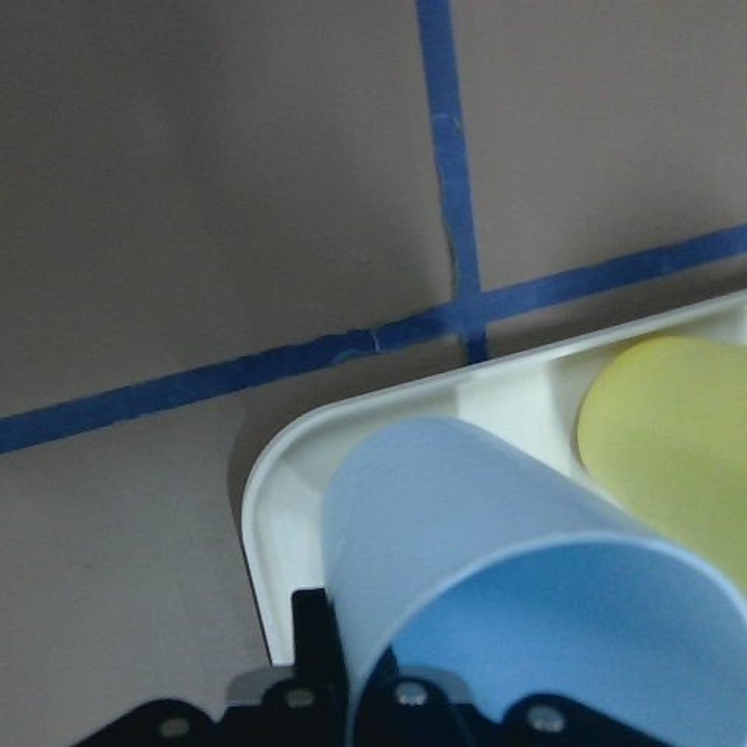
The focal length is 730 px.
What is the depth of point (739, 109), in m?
0.232
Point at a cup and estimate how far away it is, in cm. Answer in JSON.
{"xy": [476, 567], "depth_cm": 12.7}
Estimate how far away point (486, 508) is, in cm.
14.8
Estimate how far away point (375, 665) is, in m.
0.119
